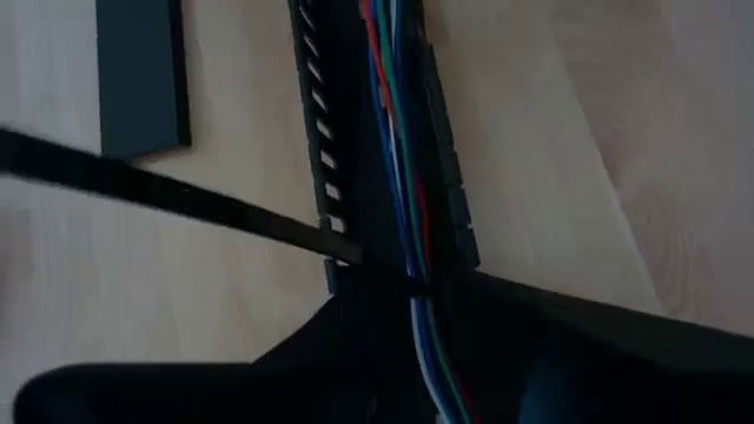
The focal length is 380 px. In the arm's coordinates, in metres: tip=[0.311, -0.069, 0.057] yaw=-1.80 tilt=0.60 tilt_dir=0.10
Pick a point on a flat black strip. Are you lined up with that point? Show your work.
Flat black strip: pixel (140, 71)
Where the gripper would land if lowered vertically: (431, 287)
Error right in the image ≈ -0.158 m
Error up in the image ≈ 0.120 m
Image right, in the arm's axes = (cos(yaw), sin(yaw)) = (cos(-1.80), sin(-1.80)) = (-0.227, -0.974)
Image up, in the arm's axes = (-sin(yaw), cos(yaw)) = (0.974, -0.227)
Move = error right * image right + error up * image up = -0.158 * (-0.227, -0.974) + 0.120 * (0.974, -0.227) = (0.153, 0.127) m
Target = tip + move = (0.311, -0.069) + (0.153, 0.127) = (0.464, 0.058) m
Distance to move = sqrt(0.153^2 + 0.127^2) = 0.199 m
Lined up (within 0.02 m)? 0.199 >= 0.02, so no
